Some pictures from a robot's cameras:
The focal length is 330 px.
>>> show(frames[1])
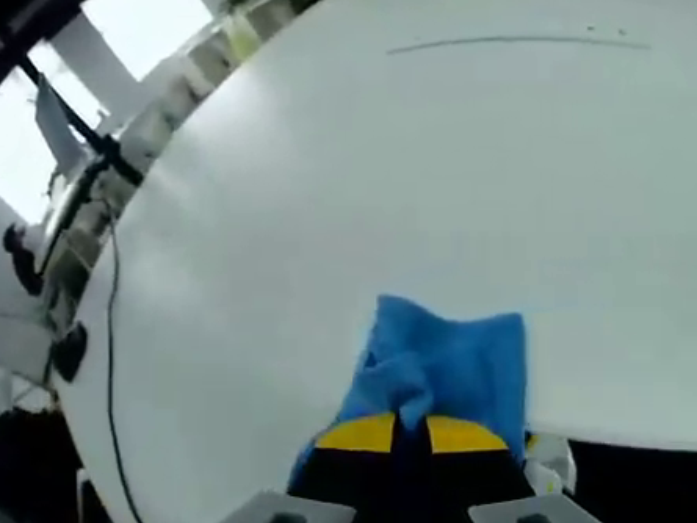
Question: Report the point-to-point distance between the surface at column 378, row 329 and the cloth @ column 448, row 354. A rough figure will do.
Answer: approx. 3 cm

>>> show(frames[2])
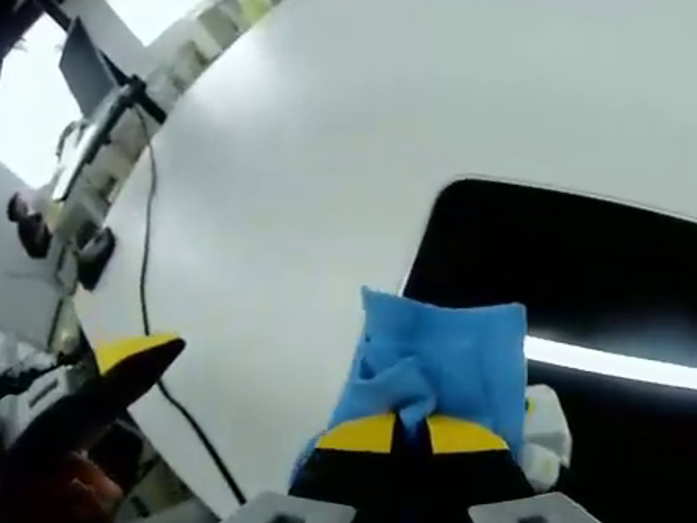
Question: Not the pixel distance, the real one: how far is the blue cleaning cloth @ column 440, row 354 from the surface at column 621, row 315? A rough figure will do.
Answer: approx. 8 cm

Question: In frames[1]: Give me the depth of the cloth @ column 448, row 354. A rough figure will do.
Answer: approx. 11 cm

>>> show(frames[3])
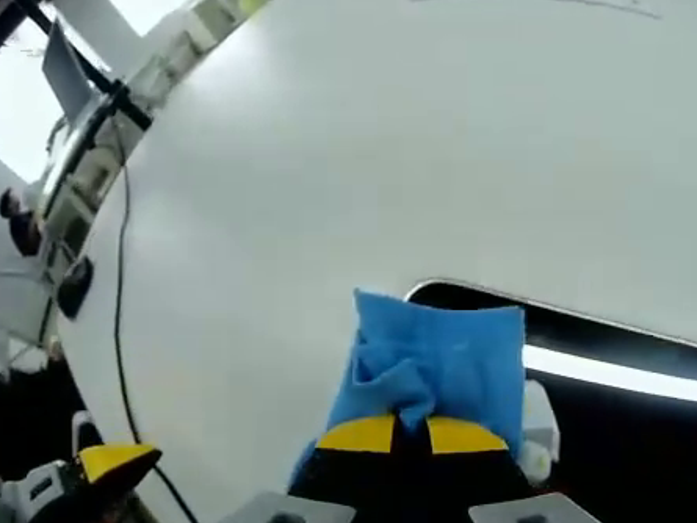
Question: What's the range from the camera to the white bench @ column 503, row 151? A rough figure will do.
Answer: approx. 16 cm

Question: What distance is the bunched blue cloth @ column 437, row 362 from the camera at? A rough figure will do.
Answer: approx. 11 cm

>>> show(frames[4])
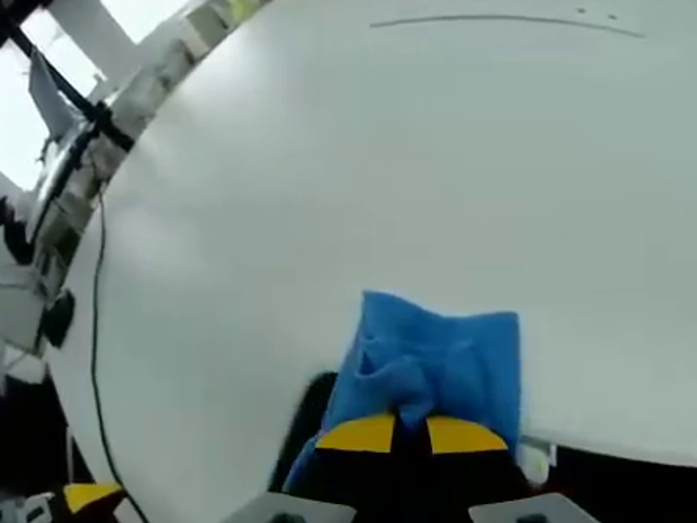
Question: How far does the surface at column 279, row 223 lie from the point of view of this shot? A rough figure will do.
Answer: approx. 22 cm

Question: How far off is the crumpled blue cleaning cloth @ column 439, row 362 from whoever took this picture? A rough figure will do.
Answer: approx. 11 cm

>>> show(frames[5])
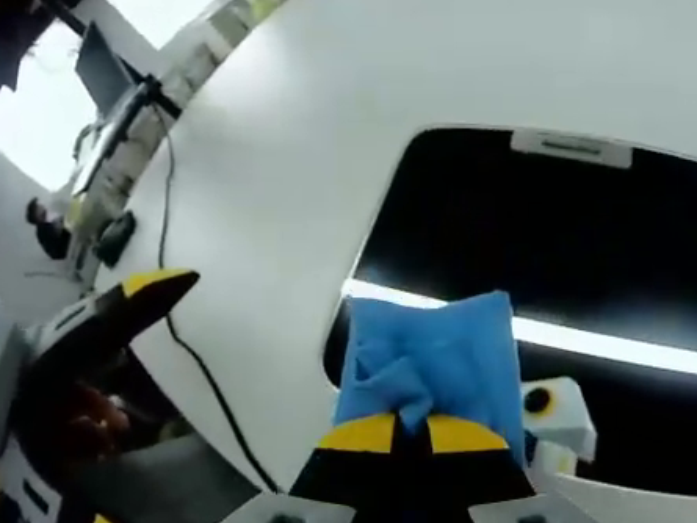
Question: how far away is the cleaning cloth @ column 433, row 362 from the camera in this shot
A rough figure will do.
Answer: approx. 11 cm

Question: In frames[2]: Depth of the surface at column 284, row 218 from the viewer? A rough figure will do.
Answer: approx. 22 cm

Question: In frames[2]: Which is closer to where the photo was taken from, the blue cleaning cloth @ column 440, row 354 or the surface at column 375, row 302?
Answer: the blue cleaning cloth @ column 440, row 354

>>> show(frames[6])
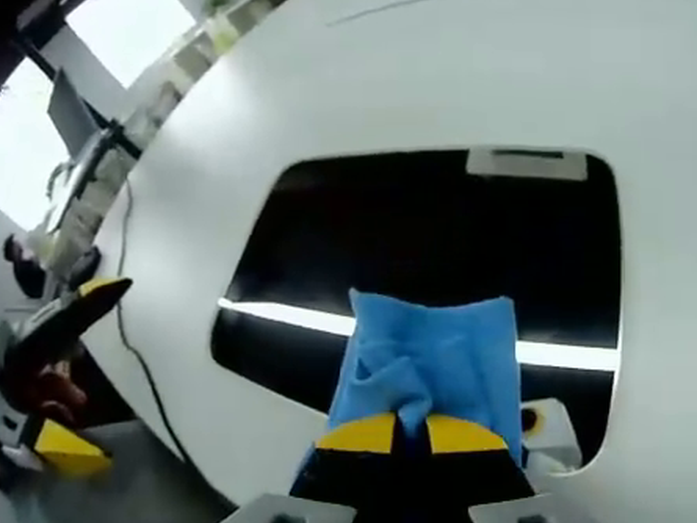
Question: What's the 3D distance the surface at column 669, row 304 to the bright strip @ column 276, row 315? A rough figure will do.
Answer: approx. 20 cm

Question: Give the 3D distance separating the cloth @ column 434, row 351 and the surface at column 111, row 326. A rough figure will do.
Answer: approx. 38 cm

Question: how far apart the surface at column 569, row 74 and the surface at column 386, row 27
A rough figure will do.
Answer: approx. 25 cm

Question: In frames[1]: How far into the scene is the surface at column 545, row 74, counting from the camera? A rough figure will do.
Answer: approx. 20 cm

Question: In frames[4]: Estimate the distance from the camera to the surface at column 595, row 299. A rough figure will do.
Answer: approx. 11 cm

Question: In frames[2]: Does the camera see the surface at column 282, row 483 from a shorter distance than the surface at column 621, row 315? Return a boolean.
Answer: false

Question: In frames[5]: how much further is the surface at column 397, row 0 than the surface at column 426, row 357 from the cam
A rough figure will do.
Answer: approx. 22 cm

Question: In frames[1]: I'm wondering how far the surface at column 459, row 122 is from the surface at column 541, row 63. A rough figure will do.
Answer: approx. 11 cm

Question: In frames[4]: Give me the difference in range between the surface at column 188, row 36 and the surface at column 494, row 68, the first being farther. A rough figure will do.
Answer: approx. 295 cm

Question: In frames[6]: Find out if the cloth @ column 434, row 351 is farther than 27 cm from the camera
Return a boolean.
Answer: false

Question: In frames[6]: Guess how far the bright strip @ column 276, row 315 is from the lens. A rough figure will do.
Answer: approx. 19 cm

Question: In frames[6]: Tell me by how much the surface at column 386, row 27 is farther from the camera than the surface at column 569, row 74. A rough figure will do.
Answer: approx. 16 cm

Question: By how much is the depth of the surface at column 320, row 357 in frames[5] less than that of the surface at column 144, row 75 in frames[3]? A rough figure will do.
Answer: 301 cm

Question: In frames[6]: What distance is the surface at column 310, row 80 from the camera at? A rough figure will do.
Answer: approx. 34 cm

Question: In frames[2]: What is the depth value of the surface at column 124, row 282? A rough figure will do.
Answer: approx. 31 cm

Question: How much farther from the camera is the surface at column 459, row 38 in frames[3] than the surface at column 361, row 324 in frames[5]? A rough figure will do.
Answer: 10 cm

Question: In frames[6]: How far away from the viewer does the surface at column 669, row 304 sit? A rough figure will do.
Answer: approx. 9 cm

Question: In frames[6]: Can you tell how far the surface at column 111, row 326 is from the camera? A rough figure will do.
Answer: approx. 32 cm

